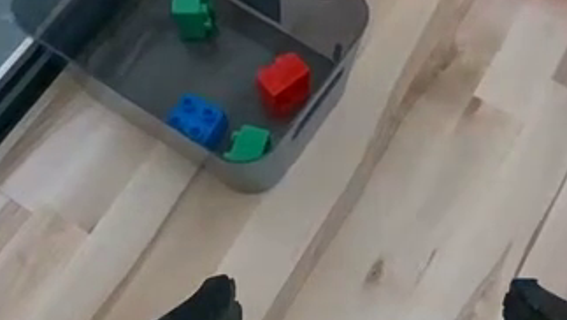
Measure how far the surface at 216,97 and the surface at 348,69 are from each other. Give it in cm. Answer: ~10.0 centimeters
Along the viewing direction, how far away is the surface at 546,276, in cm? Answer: ~36.8 centimeters
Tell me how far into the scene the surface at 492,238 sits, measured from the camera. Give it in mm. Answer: ~380 millimeters
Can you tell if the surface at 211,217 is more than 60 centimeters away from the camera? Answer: nope
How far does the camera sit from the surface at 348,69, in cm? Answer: ~40.3 centimeters
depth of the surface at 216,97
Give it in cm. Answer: ~43.0 centimeters
